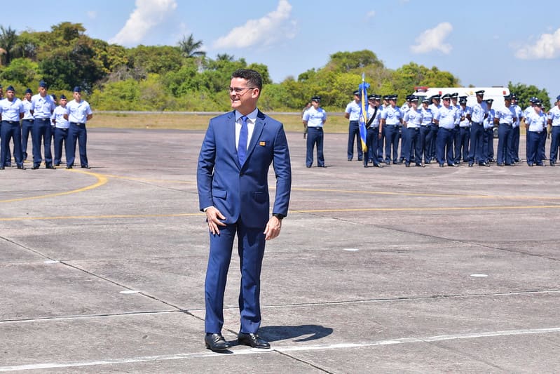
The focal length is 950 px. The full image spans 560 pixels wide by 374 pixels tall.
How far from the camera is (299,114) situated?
69625 mm

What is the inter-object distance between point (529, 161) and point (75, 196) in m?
16.4

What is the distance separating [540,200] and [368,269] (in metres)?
8.72

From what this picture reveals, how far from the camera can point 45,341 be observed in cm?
691

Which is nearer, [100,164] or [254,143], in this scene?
[254,143]

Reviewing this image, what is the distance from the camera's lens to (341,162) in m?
28.6

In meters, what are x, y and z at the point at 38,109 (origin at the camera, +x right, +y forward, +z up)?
(-6.14, 24.14, 1.98)

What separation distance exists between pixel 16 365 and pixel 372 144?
72.0 feet

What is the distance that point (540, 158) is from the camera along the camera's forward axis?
96.0 feet

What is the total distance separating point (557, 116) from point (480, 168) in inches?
118

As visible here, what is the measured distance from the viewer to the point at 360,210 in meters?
15.5

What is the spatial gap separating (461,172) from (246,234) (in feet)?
64.1

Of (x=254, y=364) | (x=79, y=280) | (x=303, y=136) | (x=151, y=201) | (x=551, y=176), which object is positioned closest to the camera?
(x=254, y=364)

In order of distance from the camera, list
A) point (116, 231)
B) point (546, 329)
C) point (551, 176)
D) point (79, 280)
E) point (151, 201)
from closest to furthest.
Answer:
point (546, 329) < point (79, 280) < point (116, 231) < point (151, 201) < point (551, 176)

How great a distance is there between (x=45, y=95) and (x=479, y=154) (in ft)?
42.4

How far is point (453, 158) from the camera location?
28.8 m

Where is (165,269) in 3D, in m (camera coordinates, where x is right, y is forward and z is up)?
(-1.21, 10.01, -0.87)

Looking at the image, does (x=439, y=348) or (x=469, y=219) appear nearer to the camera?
(x=439, y=348)

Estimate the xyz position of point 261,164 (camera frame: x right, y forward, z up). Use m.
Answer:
(-0.14, 6.87, 0.16)

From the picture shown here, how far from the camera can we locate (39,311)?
7.90m

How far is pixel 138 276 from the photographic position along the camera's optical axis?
31.6 ft

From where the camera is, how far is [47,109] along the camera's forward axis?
2422cm

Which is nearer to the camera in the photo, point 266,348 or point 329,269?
point 266,348
